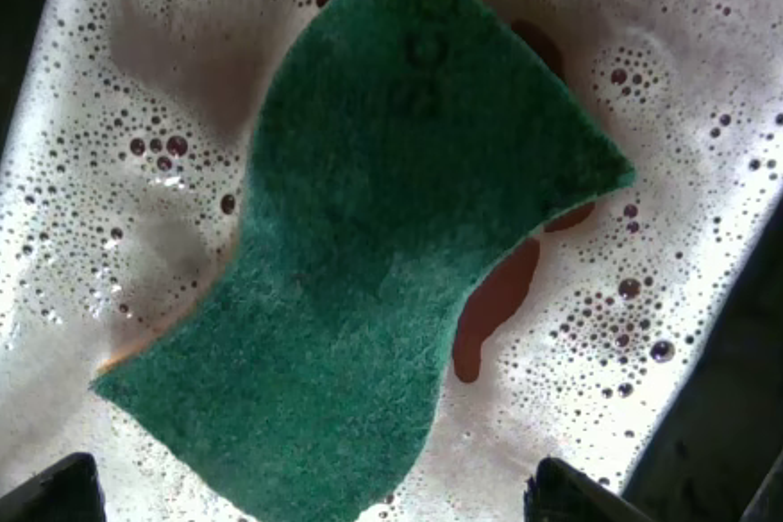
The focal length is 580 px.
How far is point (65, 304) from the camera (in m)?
0.142
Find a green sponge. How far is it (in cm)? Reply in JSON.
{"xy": [428, 145], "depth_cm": 11.3}
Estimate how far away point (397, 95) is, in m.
0.111
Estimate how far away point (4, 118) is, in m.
0.127
